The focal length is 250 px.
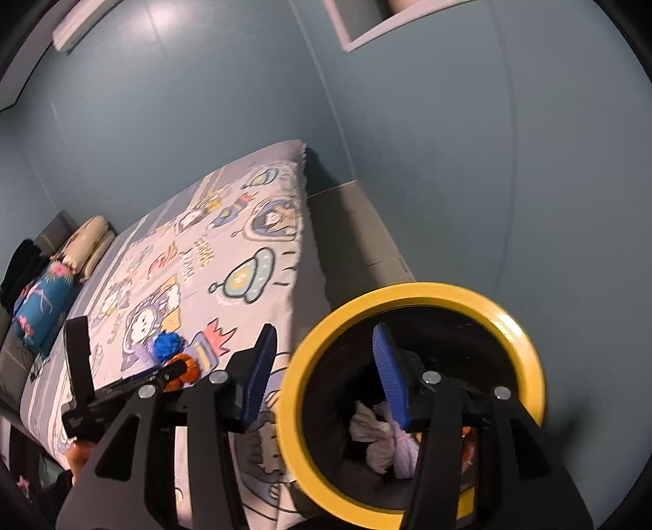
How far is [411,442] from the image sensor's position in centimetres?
30.5

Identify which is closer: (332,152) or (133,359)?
(133,359)

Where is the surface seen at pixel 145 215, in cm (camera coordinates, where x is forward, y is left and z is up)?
(166.0, 149.8, 41.6)

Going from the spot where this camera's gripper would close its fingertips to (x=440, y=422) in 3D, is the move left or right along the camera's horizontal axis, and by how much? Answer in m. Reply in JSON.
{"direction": "right", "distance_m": 0.036}

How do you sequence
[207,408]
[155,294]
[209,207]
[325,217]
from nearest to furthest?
1. [207,408]
2. [155,294]
3. [209,207]
4. [325,217]

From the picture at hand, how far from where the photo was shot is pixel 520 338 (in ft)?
0.63

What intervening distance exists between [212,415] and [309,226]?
2.385ft

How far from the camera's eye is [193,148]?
1423mm

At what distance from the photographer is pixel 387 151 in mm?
708

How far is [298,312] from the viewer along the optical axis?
443 millimetres

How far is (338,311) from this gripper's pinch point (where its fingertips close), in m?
0.17

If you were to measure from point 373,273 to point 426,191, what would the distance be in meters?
0.58

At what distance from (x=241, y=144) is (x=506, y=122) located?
1.64 meters

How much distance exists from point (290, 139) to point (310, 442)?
1664 millimetres

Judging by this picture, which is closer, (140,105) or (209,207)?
(209,207)

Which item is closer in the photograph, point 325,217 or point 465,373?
point 465,373

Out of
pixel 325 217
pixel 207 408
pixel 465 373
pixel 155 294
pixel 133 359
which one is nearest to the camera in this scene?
pixel 207 408

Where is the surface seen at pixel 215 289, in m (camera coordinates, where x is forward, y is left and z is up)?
(0.533, 0.253, -0.055)

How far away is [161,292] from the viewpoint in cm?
62.5

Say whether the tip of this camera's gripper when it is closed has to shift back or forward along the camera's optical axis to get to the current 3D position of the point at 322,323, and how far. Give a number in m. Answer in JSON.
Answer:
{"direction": "forward", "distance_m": 0.163}

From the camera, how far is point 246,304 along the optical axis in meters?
0.47

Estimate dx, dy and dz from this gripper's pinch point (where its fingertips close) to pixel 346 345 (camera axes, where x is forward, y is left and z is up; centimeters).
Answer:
(17.1, -2.5, -6.3)

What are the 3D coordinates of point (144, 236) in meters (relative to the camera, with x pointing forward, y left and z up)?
(1.167, 1.050, 0.169)

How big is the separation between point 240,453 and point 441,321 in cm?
31.9

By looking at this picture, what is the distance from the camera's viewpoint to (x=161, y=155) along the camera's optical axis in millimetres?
1393

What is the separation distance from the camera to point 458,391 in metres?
0.07

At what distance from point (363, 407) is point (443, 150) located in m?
0.45
